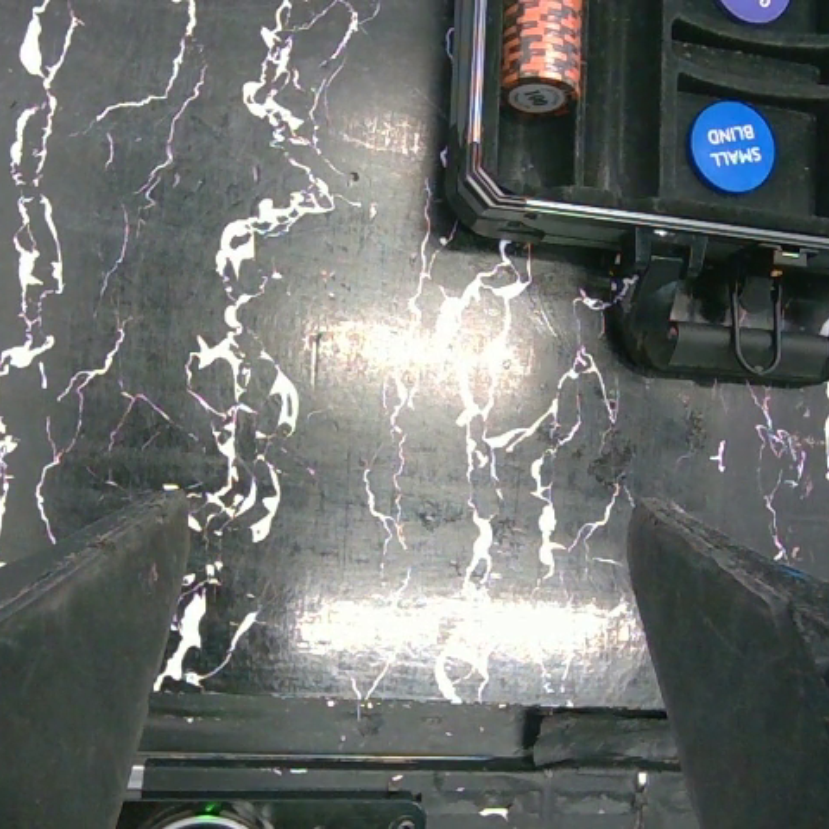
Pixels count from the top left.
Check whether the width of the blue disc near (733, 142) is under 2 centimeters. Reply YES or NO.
NO
